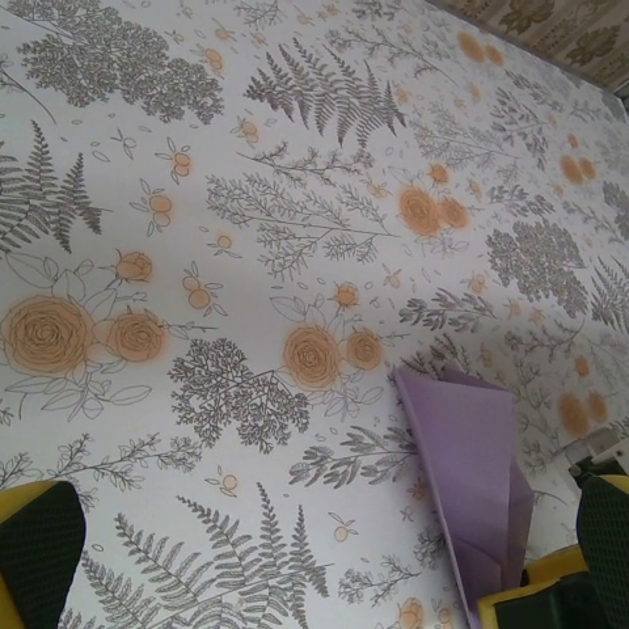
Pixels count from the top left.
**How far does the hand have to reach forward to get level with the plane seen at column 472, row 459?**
The plane seen at column 472, row 459 lies ahead of the gripper tips, along the gripper axis, by 0.184 meters.

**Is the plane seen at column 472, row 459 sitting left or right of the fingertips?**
With respect to the fingers, the plane seen at column 472, row 459 is located on the right.

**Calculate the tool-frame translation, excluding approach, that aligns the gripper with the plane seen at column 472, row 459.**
In the tool frame, pointing the fingers straight at the plane seen at column 472, row 459 calls for a shift of 0.096 meters right and 0.153 meters down.

